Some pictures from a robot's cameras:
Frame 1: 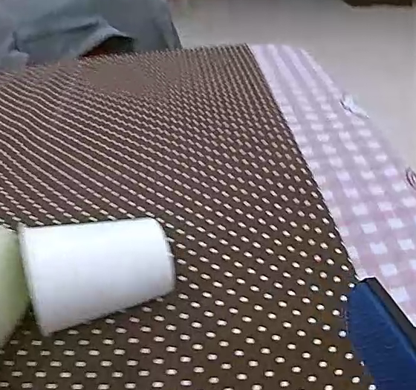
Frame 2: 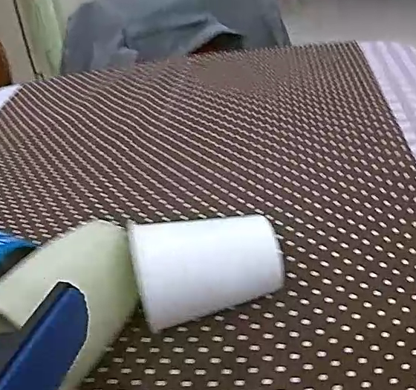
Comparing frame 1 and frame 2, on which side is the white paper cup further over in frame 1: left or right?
left
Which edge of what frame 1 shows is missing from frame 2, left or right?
right
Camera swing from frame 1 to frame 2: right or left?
left
